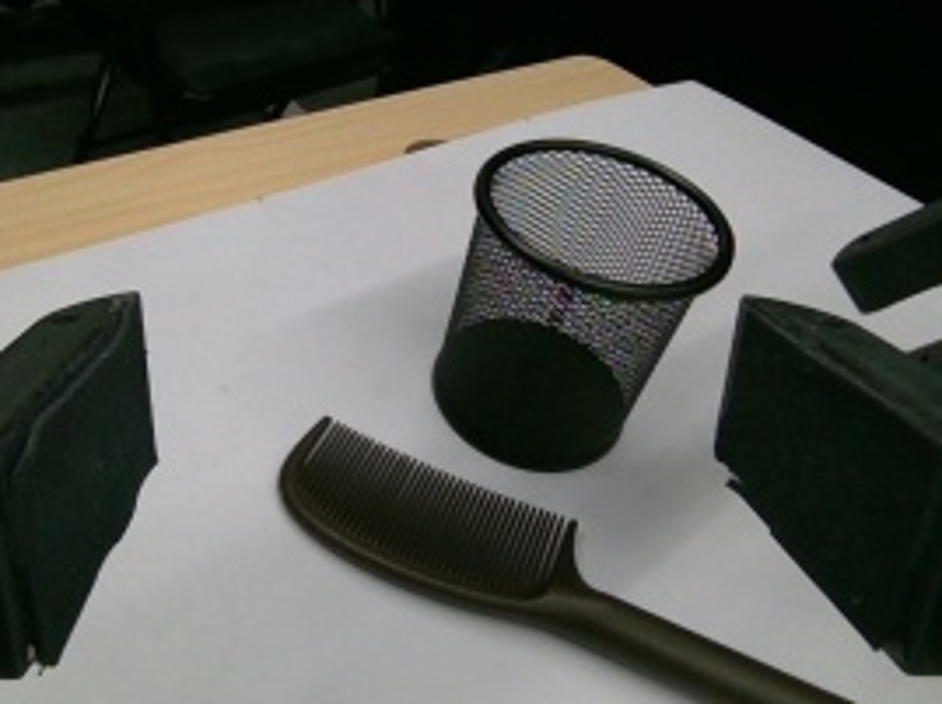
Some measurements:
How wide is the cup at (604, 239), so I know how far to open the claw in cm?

7.5 cm

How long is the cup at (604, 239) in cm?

12.6 cm

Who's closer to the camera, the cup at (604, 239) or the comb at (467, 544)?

the comb

